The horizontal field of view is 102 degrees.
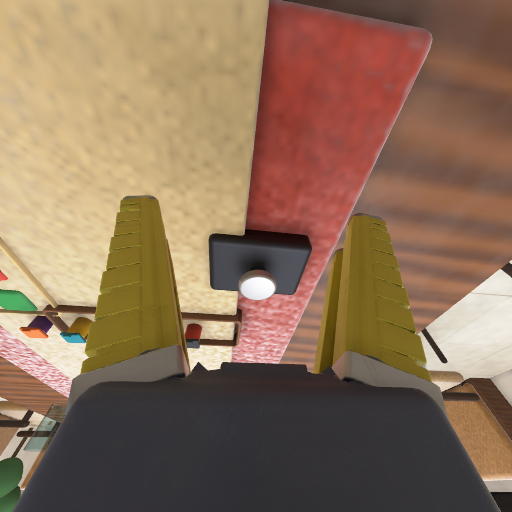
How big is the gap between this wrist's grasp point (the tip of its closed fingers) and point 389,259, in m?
0.08

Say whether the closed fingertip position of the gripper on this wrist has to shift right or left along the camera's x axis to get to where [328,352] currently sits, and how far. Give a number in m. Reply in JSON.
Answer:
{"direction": "right", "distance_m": 0.033}

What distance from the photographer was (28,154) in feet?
0.57

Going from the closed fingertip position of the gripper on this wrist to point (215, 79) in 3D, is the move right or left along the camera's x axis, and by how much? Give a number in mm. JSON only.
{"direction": "left", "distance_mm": 28}

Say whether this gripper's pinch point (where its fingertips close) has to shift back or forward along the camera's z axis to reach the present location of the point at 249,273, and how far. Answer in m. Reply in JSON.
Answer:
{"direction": "forward", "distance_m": 0.078}

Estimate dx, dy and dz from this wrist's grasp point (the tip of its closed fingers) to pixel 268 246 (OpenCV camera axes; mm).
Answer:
(14, 7, 82)

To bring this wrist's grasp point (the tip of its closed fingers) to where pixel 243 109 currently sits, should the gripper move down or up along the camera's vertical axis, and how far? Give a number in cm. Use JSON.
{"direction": "up", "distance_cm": 9.3}

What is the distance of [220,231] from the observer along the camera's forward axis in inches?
8.91

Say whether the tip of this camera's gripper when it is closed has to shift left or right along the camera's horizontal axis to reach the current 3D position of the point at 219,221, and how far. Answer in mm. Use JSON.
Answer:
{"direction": "left", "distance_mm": 39}

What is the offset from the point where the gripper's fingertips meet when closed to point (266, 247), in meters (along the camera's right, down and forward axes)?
(0.012, 0.008, 0.083)

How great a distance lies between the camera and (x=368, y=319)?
7.2 centimetres

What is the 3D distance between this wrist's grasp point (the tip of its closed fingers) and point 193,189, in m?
0.09

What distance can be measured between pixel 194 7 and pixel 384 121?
15.6 cm

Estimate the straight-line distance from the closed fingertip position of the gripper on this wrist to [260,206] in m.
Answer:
0.09

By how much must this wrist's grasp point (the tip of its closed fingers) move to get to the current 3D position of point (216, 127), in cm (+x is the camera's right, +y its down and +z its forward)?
(-3.1, -8.4, 1.6)

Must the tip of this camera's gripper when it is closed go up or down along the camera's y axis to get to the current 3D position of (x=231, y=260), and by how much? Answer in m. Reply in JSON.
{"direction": "down", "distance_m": 0.023}

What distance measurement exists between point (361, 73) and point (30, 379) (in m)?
1.03

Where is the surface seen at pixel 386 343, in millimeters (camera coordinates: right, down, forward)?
(41, 28, 65)

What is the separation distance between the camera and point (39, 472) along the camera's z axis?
3.7 cm

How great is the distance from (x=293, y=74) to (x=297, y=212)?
0.12 m
